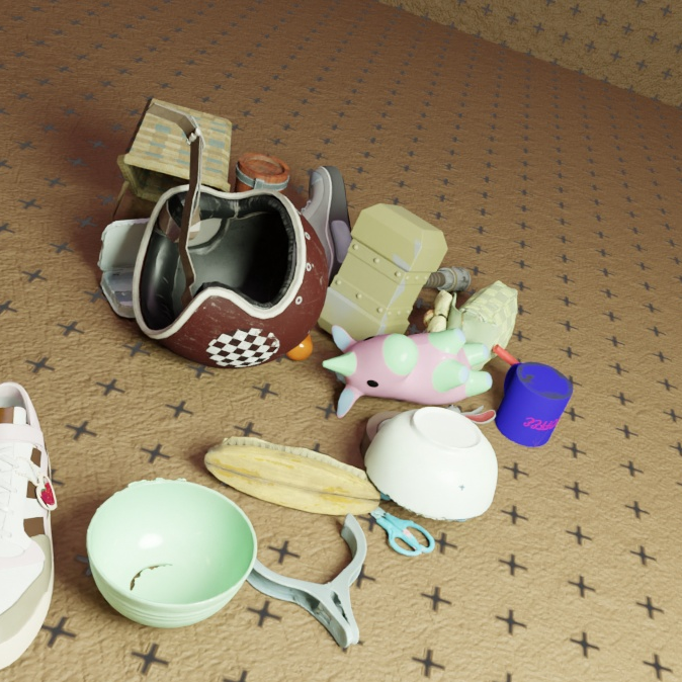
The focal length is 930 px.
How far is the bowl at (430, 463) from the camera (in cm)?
104.1
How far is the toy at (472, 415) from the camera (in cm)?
121.0
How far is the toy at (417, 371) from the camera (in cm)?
120.3
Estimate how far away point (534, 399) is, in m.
1.213
